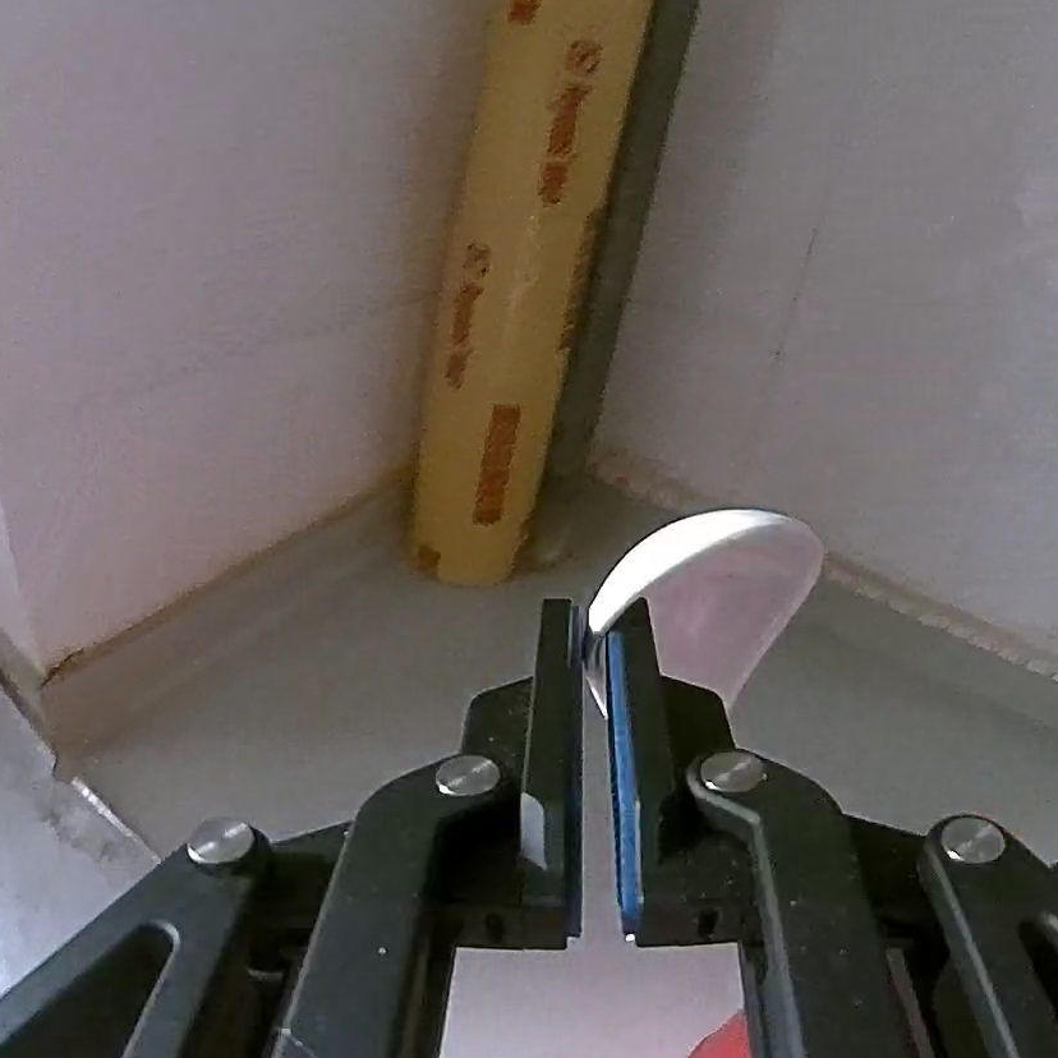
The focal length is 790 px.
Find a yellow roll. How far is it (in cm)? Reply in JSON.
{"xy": [573, 10], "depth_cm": 37.7}
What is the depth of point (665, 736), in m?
0.081
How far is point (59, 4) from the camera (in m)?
0.209
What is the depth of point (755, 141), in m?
0.517
